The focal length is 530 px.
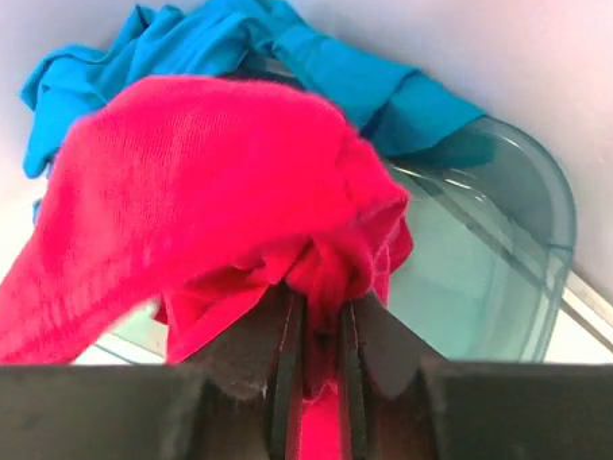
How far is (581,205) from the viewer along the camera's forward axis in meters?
0.393

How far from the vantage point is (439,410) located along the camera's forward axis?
0.106ft

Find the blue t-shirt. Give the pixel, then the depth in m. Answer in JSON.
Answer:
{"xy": [242, 42], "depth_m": 0.387}

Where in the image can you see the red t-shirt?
(193, 192)

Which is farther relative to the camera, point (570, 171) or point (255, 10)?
point (255, 10)

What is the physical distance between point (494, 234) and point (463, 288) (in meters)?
0.051

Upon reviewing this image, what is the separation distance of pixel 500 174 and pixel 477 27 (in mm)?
124

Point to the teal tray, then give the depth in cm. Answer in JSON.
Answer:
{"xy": [517, 232], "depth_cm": 41.2}

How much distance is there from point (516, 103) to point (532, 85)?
0.029 metres

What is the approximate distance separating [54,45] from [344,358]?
1.483ft

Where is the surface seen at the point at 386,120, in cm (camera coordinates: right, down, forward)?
(5.8, -8.0, 38.2)

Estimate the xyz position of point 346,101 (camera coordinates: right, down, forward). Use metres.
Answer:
(0.028, -0.090, 0.368)

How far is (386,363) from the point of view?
0.261 ft

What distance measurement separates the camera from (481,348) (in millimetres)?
406

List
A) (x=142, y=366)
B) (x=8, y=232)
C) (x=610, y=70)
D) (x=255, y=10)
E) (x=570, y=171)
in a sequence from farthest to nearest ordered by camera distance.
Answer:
(x=8, y=232)
(x=255, y=10)
(x=570, y=171)
(x=610, y=70)
(x=142, y=366)

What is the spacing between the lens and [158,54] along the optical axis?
1.224ft

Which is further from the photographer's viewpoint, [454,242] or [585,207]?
[454,242]

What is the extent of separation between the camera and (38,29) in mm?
423

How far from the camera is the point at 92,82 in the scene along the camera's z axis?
1.179ft

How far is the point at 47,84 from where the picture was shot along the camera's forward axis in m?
0.364
